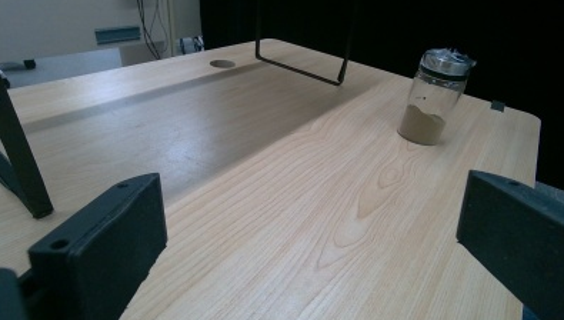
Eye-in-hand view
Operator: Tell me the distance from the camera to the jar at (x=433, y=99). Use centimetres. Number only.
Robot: 40.8
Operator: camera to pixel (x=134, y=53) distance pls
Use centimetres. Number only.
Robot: 198.0
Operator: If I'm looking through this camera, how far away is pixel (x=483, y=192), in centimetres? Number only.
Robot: 8.5
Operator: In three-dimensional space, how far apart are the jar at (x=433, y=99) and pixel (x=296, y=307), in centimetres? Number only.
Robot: 32.4
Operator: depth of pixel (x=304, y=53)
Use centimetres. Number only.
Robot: 75.9
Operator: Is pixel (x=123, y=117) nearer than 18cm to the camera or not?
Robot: Nope.
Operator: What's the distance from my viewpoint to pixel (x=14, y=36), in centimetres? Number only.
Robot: 120.9
